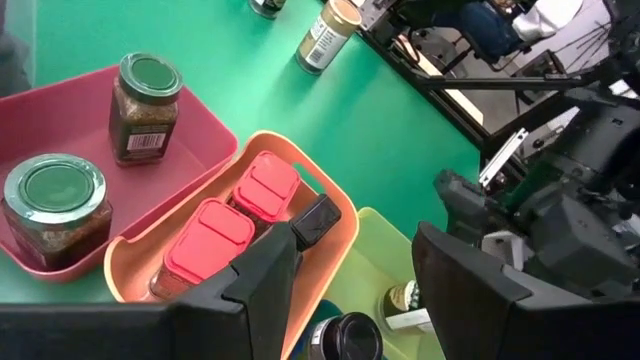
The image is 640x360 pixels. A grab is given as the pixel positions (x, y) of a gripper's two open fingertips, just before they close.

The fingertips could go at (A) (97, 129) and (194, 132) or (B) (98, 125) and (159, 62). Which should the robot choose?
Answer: B

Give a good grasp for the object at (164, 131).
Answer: [[100, 97], [187, 99]]

